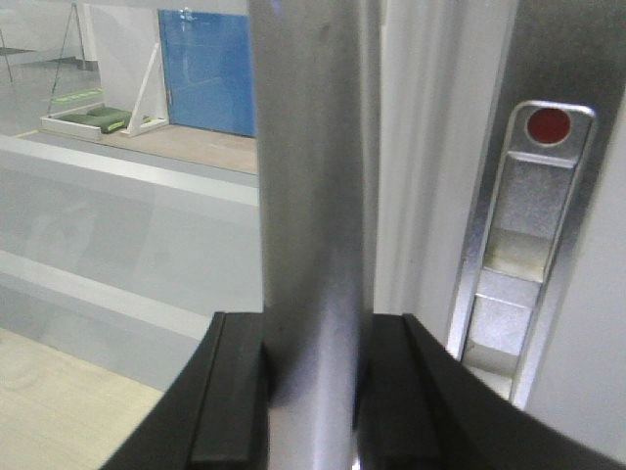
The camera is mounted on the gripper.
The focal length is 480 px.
depth of the spot at pixel (591, 245)
Answer: Approximately 19.2 centimetres
Compare the depth of the spot at pixel (385, 207) and the spot at pixel (442, 352). Which is farther?
Answer: The spot at pixel (385, 207)
is the spot at pixel (344, 271) nearer to camera compared to the spot at pixel (459, 188)
(yes/no)
Answer: Yes
